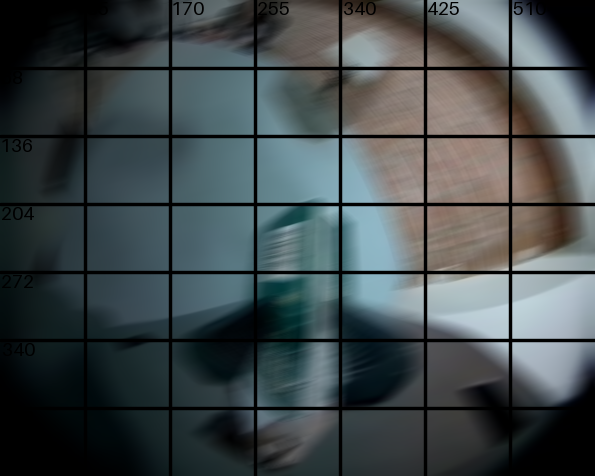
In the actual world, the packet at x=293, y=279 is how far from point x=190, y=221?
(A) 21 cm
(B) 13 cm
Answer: B
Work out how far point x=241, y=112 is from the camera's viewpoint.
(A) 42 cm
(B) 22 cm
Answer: B
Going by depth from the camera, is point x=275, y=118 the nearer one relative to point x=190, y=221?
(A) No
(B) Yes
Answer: A
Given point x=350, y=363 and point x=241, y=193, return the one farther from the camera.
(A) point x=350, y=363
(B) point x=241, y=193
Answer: B
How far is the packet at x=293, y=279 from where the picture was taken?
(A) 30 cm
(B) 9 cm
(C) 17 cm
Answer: B
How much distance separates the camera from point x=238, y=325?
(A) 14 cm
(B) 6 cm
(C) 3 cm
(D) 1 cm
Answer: B
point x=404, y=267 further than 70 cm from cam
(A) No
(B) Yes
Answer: A
